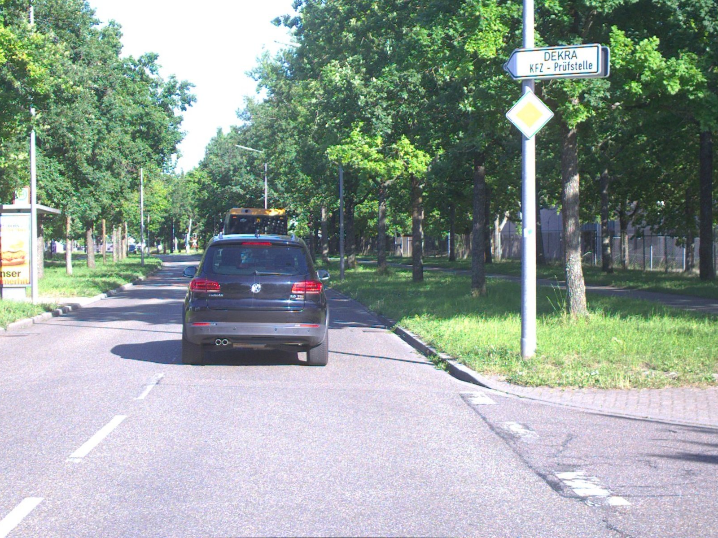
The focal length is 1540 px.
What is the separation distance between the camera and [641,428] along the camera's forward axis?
13.3m

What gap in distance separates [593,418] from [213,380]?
4.91 metres

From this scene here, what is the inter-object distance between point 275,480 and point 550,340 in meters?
10.9

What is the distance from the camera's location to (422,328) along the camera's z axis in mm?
25883

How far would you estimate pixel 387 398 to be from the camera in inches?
619

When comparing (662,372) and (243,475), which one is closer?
(243,475)

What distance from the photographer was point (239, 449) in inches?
450

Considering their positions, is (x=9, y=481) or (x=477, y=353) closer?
(x=9, y=481)

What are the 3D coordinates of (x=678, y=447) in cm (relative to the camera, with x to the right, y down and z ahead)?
(247, 137, 1194)

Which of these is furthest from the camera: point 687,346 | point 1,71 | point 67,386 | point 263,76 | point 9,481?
point 263,76

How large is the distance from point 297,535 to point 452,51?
15.8 metres

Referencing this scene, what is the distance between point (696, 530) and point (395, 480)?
233cm

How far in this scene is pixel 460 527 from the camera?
8487 millimetres

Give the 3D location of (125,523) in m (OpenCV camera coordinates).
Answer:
(-1.30, 1.41, 8.55)

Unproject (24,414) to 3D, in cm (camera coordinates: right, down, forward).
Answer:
(-303, 131, 1386)

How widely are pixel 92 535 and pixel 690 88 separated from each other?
15872 mm

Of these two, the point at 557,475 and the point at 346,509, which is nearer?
the point at 346,509

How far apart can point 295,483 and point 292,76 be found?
52103mm

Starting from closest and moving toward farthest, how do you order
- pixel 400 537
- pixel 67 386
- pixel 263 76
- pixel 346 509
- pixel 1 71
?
1. pixel 400 537
2. pixel 346 509
3. pixel 67 386
4. pixel 1 71
5. pixel 263 76

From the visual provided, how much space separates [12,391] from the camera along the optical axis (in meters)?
16.1

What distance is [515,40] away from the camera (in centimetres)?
2194

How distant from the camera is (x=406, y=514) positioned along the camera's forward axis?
903 centimetres

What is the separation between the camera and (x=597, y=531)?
8423 mm
